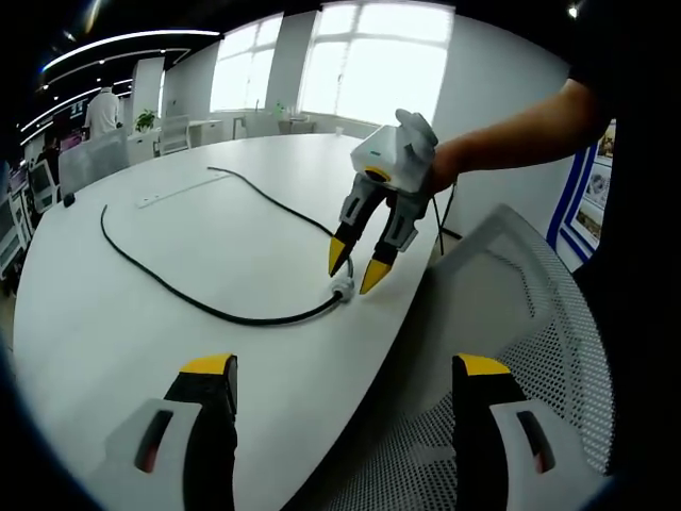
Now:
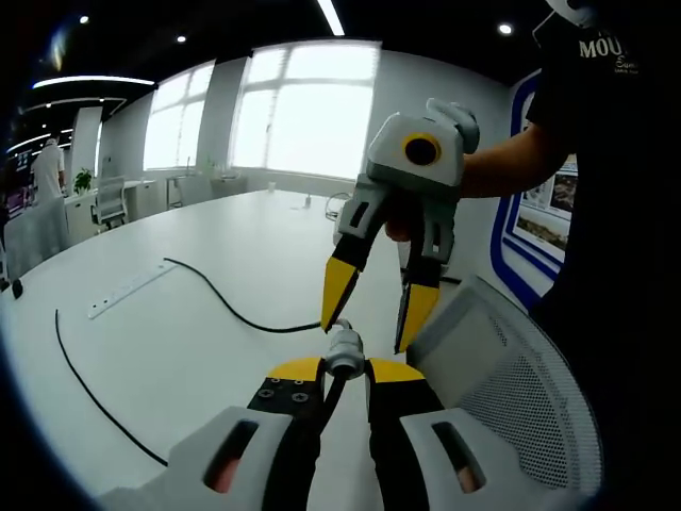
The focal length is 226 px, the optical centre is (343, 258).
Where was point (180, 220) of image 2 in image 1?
[237, 148]
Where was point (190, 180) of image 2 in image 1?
[258, 120]
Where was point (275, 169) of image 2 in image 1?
[344, 117]
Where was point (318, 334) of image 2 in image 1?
hidden
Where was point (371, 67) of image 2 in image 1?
[446, 30]
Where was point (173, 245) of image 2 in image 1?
[226, 162]
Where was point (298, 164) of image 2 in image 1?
[368, 114]
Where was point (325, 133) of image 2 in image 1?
[396, 88]
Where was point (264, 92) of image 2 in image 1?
[336, 44]
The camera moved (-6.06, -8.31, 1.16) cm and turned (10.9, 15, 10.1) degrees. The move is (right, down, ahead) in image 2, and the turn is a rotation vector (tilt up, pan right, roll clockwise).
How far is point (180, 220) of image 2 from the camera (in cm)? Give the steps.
Match in image 1: (237, 148)
Lens distortion: too large to triangulate
Depth by eye ≈ 82.3 cm
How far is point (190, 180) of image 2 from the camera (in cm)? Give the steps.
Match in image 1: (258, 120)
Lens distortion: too large to triangulate
Depth by eye ≈ 140.5 cm
